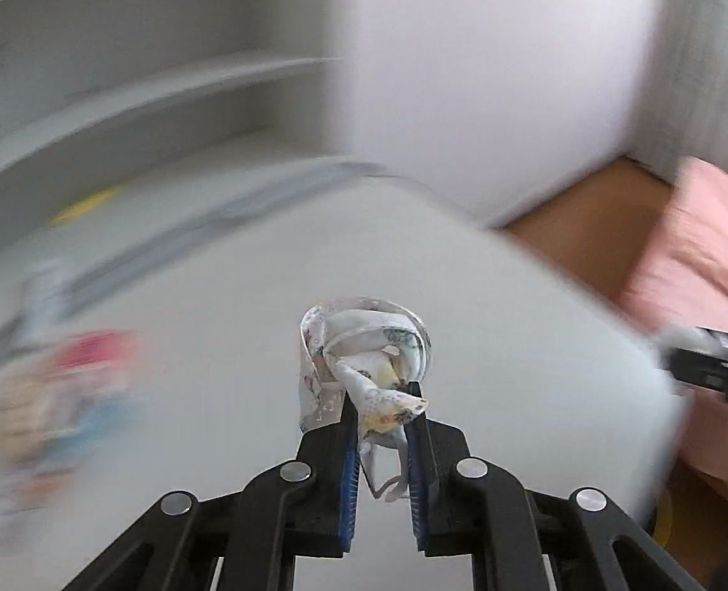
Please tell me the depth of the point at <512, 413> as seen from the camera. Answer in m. Approximately 0.214 meters
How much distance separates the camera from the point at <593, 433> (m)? Approximately 0.201 meters
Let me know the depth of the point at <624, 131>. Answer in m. Approximately 2.011 meters
